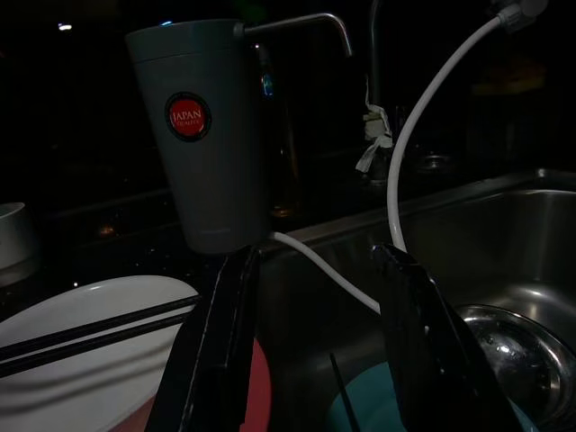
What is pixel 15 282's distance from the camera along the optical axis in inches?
16.84

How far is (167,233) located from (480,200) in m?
0.442

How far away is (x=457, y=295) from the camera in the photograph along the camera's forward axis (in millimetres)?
556

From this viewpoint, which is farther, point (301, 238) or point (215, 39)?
point (301, 238)

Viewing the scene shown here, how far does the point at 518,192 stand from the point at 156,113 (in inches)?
20.01

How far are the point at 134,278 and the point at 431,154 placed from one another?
1.637 ft

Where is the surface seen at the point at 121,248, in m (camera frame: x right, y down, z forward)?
(-0.216, 0.048, 0.473)

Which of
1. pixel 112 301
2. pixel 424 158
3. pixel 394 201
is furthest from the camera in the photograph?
pixel 424 158

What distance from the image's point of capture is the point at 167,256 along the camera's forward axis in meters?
0.437

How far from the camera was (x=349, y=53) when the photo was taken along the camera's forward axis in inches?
12.78

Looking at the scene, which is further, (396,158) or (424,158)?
(424,158)

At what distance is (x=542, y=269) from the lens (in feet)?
1.805

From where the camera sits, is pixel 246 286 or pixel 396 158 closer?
pixel 246 286

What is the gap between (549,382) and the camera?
42.4cm

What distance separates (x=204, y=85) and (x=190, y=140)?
0.181 ft

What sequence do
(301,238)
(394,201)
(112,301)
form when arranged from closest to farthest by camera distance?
1. (112,301)
2. (394,201)
3. (301,238)

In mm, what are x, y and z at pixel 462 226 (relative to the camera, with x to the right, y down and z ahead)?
(246, 21, 527)

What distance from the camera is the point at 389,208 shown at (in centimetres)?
38.3

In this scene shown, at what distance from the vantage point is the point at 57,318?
265 mm

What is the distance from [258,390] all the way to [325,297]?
0.906 feet

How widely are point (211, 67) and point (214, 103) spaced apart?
32 millimetres

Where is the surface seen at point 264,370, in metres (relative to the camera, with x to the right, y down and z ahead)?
(-0.016, 0.095, 0.220)

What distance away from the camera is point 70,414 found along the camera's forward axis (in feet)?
0.758
